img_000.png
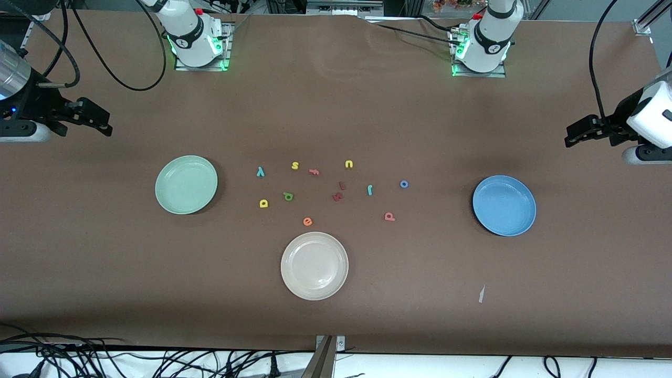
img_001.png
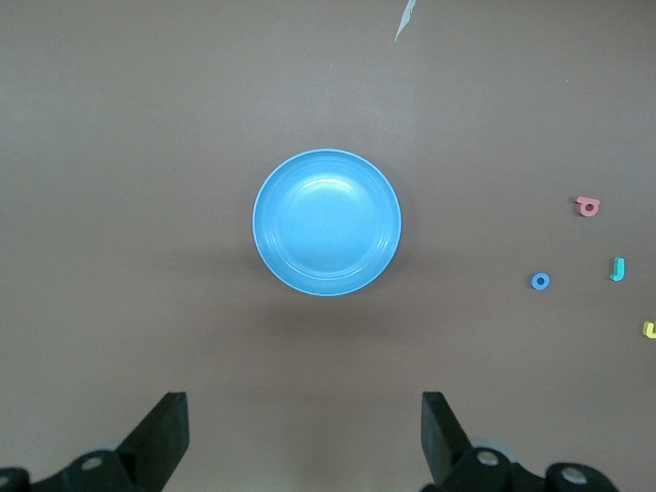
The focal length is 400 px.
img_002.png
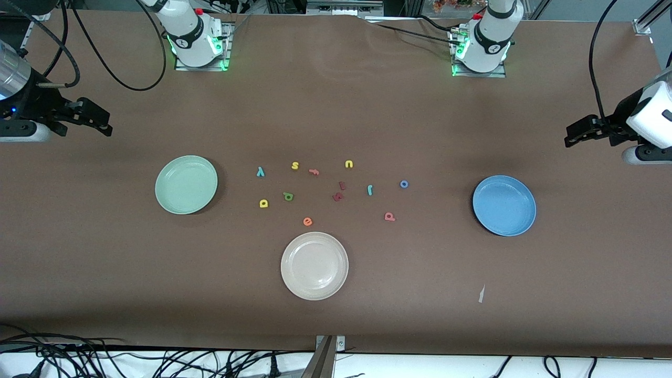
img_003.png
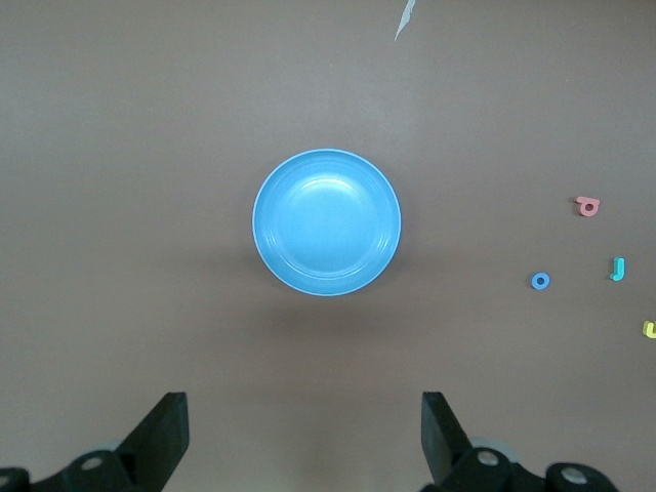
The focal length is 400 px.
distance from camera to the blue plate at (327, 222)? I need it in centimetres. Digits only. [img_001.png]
54.5
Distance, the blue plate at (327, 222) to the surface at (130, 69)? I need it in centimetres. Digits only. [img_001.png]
32.9
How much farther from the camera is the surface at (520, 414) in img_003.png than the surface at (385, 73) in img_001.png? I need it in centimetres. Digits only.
8.7
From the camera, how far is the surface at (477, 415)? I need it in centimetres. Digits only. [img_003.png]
60.5
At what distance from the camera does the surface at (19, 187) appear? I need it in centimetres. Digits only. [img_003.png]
54.8
